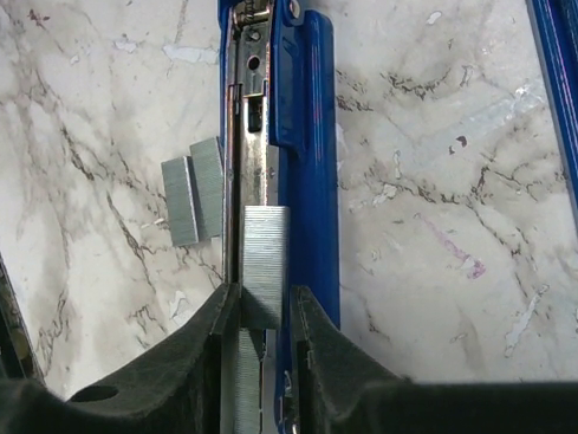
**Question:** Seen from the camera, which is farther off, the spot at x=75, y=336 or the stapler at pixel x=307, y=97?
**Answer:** spot at x=75, y=336

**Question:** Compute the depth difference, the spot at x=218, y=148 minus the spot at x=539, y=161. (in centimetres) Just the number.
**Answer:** 3.9

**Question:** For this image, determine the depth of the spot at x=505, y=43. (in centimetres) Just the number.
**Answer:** 15.1

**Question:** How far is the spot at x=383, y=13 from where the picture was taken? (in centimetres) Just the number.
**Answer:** 16.7

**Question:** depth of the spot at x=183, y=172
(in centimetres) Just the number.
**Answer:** 19.2

